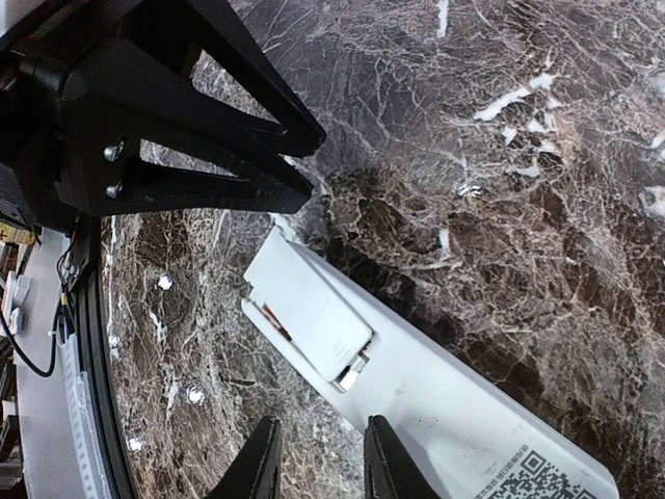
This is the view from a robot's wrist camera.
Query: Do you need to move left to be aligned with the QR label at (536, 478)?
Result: no
